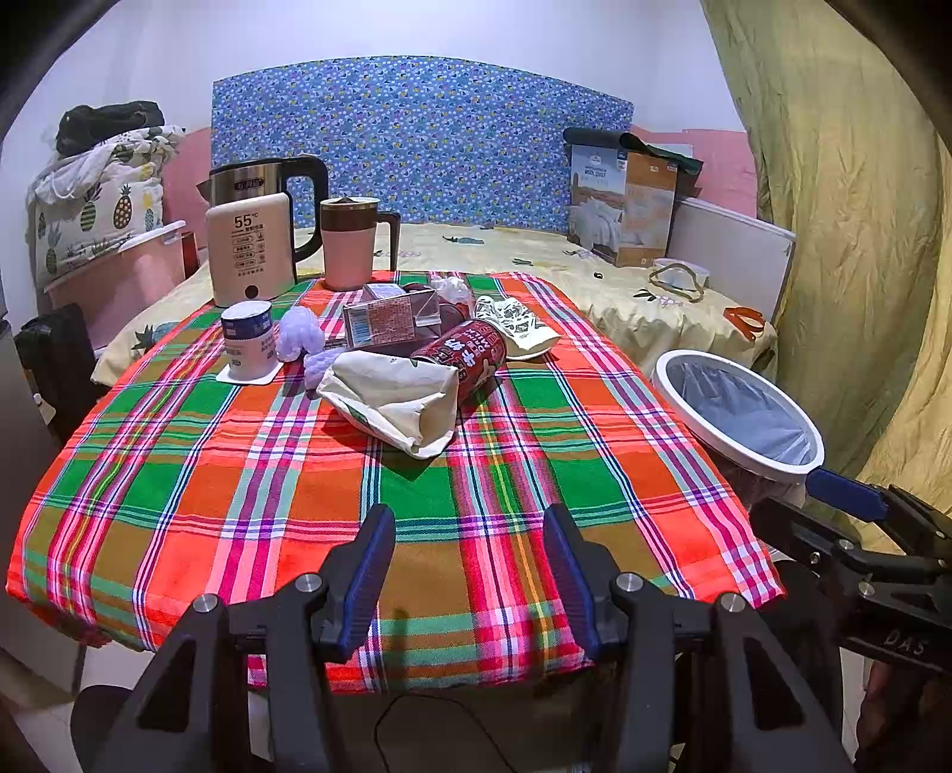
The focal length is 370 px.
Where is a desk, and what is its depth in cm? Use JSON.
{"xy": [179, 488], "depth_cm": 18.0}
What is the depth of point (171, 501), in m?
0.170
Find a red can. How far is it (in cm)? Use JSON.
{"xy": [462, 360], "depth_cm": 25.4}
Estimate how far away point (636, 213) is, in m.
1.180
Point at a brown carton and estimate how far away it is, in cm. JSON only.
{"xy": [387, 321], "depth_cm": 25.6}
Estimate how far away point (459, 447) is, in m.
0.244
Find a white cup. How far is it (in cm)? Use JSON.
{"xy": [249, 339], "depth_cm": 26.8}
